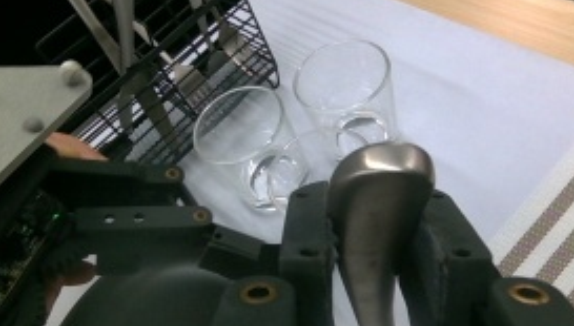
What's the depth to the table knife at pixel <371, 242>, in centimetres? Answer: Depth: 9.7 cm.
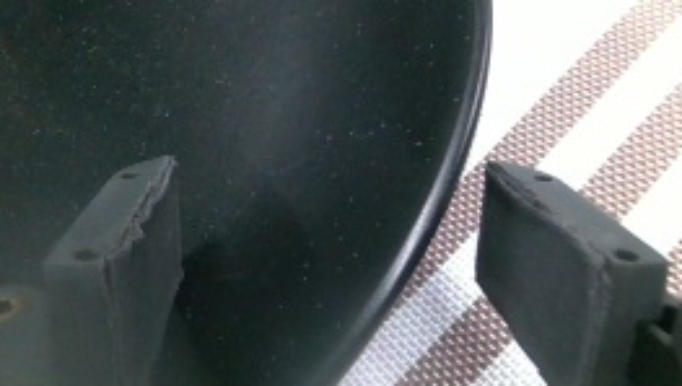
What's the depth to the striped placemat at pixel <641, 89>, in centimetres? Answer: Depth: 15.4 cm.
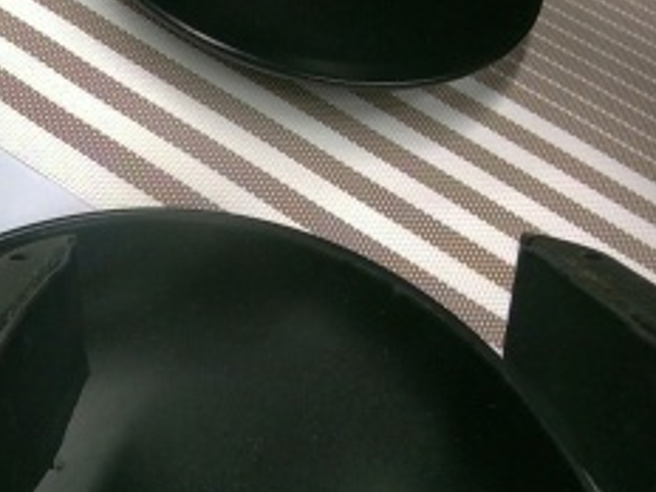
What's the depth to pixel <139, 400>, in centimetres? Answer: Depth: 15.1 cm.
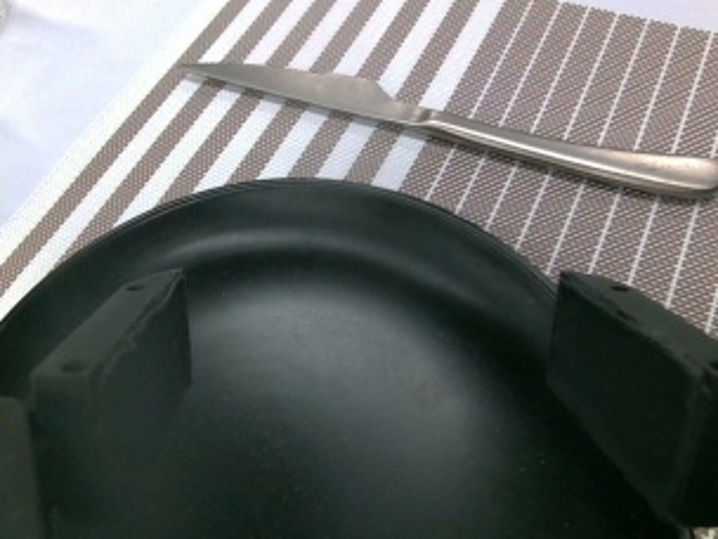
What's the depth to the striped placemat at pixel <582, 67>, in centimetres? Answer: Depth: 22.7 cm.
